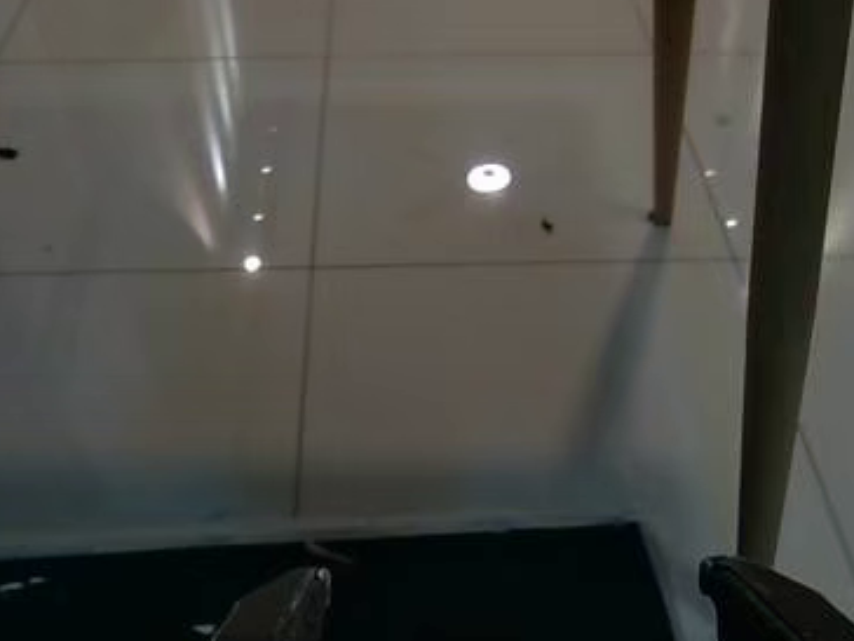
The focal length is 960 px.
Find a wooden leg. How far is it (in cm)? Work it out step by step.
Position in the image: (796, 233)
Edges: (754, 229), (824, 237)
Size in the image = sqrt((824 - 754)^2 + (237 - 229)^2) = 70 px
Actual size ≈ 4.6 cm
Depth = focal length * actual size / size in the image = 960 * 4.6 / 70 = 63.1 cm
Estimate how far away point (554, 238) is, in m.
1.328
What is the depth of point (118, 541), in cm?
98.9
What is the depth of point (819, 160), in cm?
61.2
